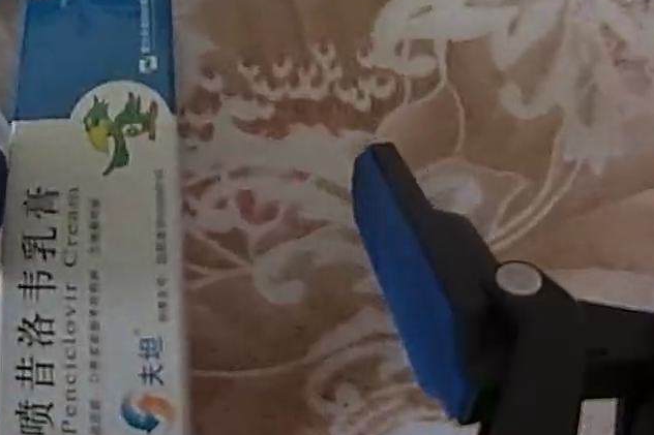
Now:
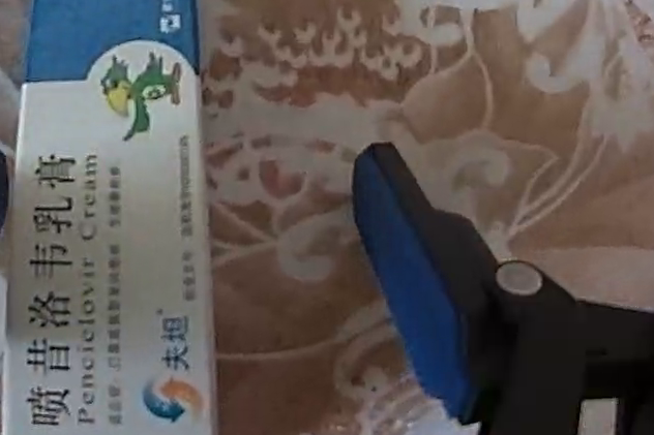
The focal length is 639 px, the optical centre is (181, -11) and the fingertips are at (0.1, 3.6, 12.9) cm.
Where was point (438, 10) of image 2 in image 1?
[412, 42]
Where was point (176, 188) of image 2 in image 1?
[152, 219]
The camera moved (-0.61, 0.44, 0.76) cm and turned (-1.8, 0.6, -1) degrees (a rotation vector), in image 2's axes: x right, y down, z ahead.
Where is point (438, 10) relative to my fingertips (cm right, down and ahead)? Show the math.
Match in image 1: (412, 42)
Lens distortion: too large to triangulate
Depth ≈ 14.5 cm
Right of the camera ≈ 6.2 cm
Down from the camera ≈ 0.5 cm
Offset = (right, down, depth) - fingertips = (6.2, 0.5, 14.5) - (0.1, 3.6, 12.9) = (6.1, -3.1, 1.6) cm
Between the fingers? no
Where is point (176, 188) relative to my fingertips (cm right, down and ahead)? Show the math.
Match in image 1: (152, 219)
Lens distortion: small
With the camera's turn undone = (152, 219) rotated by (1.8, -0.6, 1) degrees = (142, 196)
Disparity in x = 142 - 176 = -34 px
Pixels from centre = 142 - 181 = -39 px
Depth = (focal length · move right - pixels from centre · move ahead) / disparity = (639 · (-0.61) - (-39) · 0.76) / (-34) = (-389.79 - (-29.64)) / (-34) = -360.15 / (-34) = 10.6 cm
Right of the camera = (x - centre x) · depth / focal length = (176 - 181) · 10.6 / 639 = -0.1 cm
Down from the camera = (y - centre y) · depth / focal length = (188 - (-11)) · 10.6 / 639 = 3.3 cm
Offset = (right, down, depth) - fingertips = (-0.1, 3.3, 10.6) - (0.1, 3.6, 12.9) = (-0.2, -0.3, -2.3) cm
Between the fingers? yes
